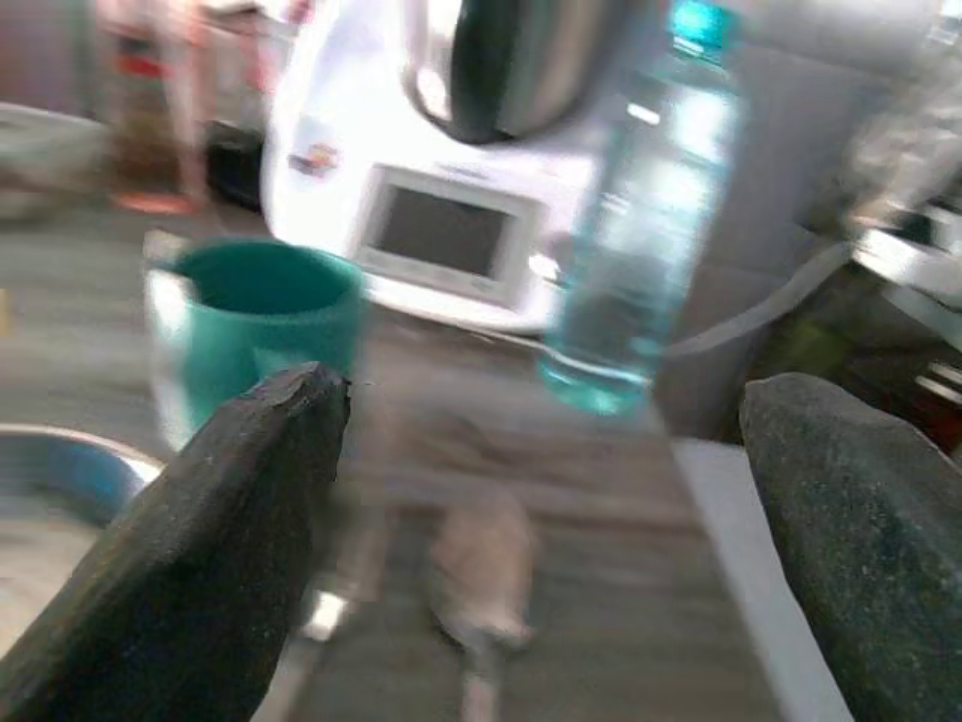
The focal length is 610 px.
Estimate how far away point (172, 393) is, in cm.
23.0
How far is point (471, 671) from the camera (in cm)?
20.7
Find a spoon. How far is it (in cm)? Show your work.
Location: (483, 552)
Opposite edges: (431, 602), (527, 606)
Size in pixels = √((527 - 431)² + (606 - 602)²) = 96 px
Physical size ≈ 3.6 cm
Distance from the camera = focal length × physical size / size in pixels = 610 × 3.6 / 96 = 22.9 cm
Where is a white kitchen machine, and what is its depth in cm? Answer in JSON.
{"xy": [439, 131], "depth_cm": 45.6}
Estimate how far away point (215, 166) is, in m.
0.573
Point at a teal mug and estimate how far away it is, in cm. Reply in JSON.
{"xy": [232, 334], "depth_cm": 20.6}
